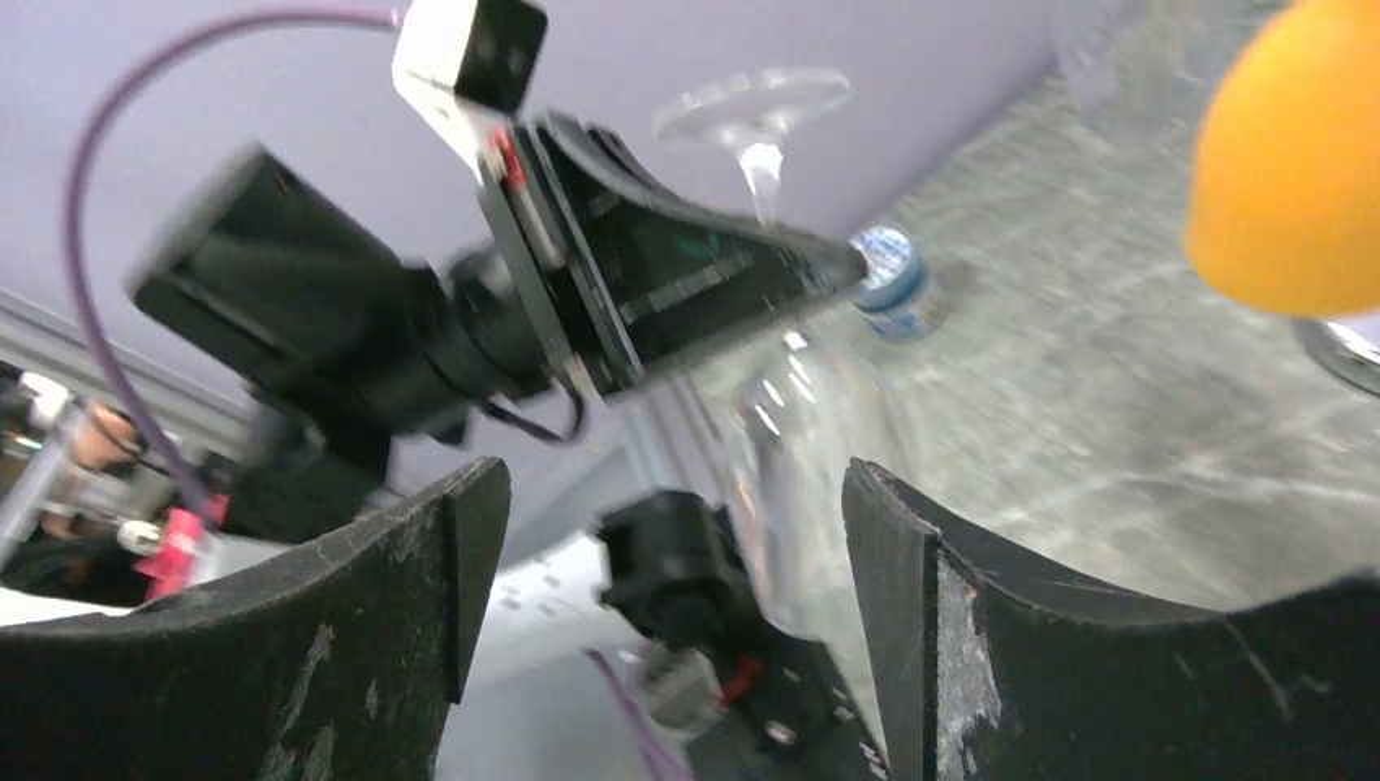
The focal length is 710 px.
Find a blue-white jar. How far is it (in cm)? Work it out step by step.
Pixel: (899, 300)
Opposite edges: (856, 236), (926, 334)
Span in pixels = √((926 − 856)² + (334 − 236)²) = 120 px
Physical span ≈ 9.7 cm
Depth = focal length × physical span / span in pixels = 710 × 9.7 / 120 = 57.4 cm
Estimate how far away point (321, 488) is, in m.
0.293
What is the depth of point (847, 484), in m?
0.144
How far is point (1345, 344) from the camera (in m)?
0.384
